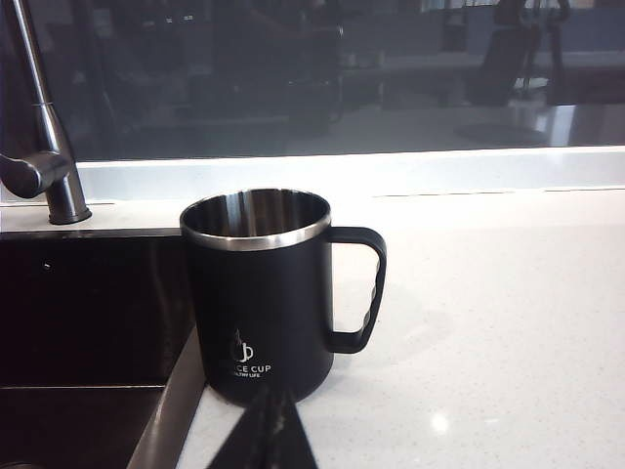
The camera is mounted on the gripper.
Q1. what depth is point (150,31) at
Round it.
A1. Its depth is about 55 centimeters.

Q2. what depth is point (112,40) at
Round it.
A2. Its depth is about 56 centimeters.

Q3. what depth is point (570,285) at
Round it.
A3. Its depth is about 38 centimeters.

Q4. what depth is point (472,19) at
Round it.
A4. Its depth is about 55 centimeters.

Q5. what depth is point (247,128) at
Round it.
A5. Its depth is about 60 centimeters.

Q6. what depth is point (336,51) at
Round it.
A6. Its depth is about 56 centimeters.

